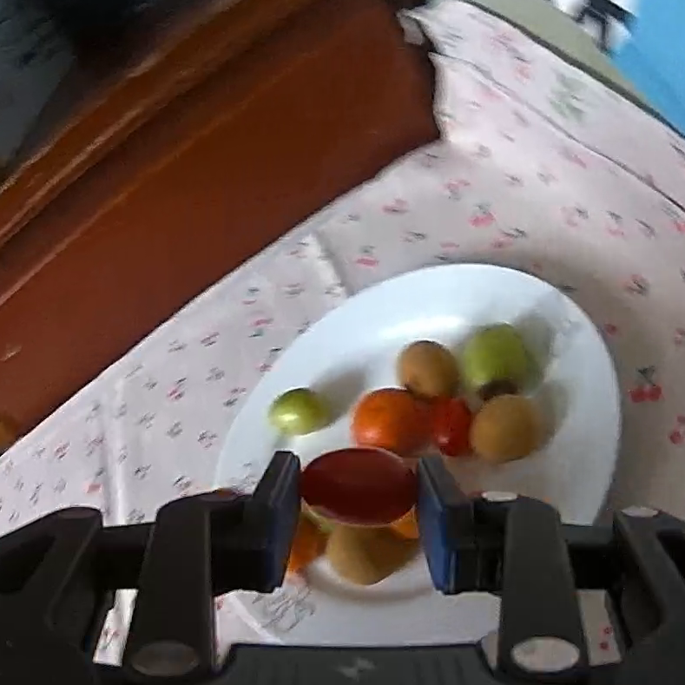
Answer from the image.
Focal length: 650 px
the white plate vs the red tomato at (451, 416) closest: red tomato
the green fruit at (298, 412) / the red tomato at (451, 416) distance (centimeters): 8.2
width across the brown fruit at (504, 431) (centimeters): 2.9
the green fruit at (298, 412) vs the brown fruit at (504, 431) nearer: brown fruit
